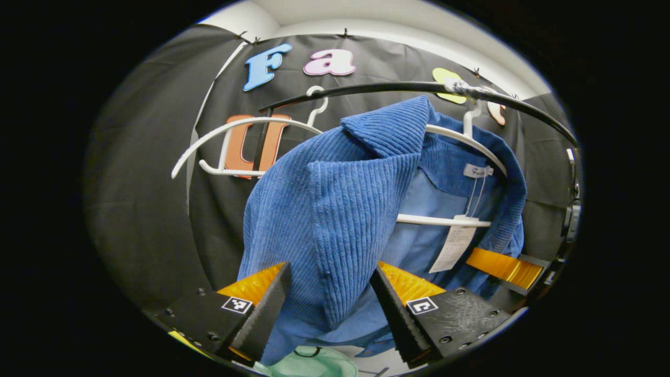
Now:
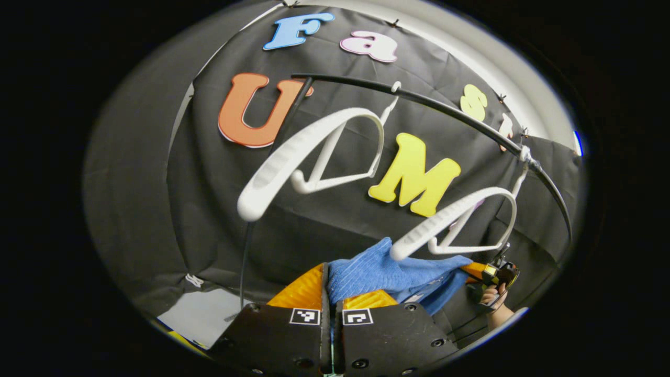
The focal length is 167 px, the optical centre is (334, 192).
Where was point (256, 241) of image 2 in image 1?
hidden
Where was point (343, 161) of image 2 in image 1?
hidden
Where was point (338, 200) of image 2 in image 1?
hidden
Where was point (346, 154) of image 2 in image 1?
hidden
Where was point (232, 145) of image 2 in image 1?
[237, 180]
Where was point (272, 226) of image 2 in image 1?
hidden
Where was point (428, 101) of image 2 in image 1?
[338, 90]
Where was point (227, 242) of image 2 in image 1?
hidden
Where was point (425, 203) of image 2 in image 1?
hidden
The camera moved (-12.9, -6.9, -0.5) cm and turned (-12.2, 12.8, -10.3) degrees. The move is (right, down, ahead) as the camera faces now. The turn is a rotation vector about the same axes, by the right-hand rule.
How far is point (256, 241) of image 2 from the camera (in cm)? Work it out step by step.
Match in image 1: hidden, so can't triangulate
Depth by eye ≈ 62.6 cm
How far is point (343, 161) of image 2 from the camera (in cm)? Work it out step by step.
Match in image 1: hidden, so can't triangulate
Depth by eye ≈ 50.3 cm
